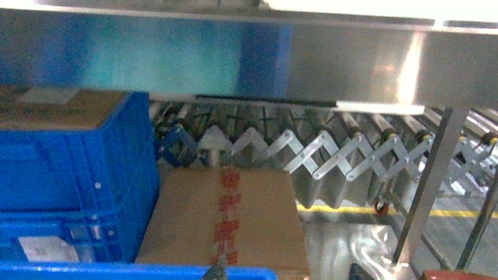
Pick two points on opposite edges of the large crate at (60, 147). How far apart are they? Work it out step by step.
Real size ≈ 20.1 cm
Opposite edges: (60, 105), (60, 210)
Size in pixels = 210 − 105 = 105 px
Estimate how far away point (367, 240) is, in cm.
109.6
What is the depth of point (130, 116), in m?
0.732
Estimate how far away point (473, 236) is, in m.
1.227
